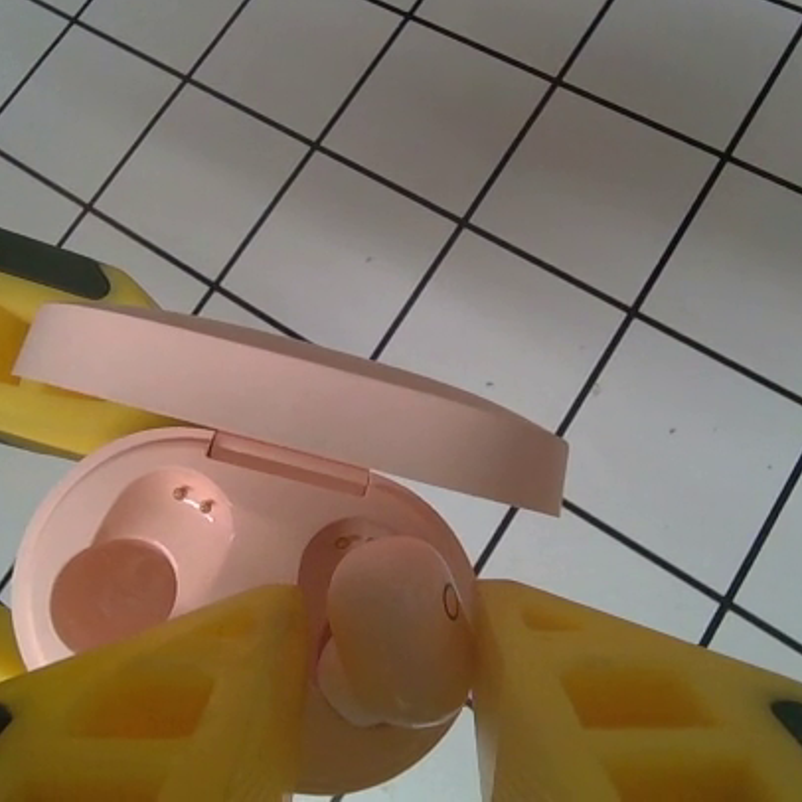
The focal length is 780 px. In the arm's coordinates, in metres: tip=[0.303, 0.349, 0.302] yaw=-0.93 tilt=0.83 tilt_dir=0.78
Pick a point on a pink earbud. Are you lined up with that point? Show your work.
Pink earbud: pixel (388, 619)
Where the gripper would land if it went straight down: (384, 624)
Error right in the picture ≈ 0.001 m
Error up in the picture ≈ 0.001 m
Picture right, in the arm's axes = (cos(yaw), sin(yaw)) = (cos(-0.93), sin(-0.93)) = (0.598, -0.802)
Picture up, in the arm's axes = (-sin(yaw), cos(yaw)) = (0.802, 0.598)
Move = error right · picture right + error up · picture up = 0.001 · (0.598, -0.802) + 0.001 · (0.802, 0.598) = (0.001, 0.000) m
Target = tip + move = (0.303, 0.349) + (0.001, 0.000) = (0.304, 0.349) m
Length of the move = √(0.001² + 0.000²) = 0.001 m
Lined up (within 0.02 m)? 0.001 < 0.02, so yes
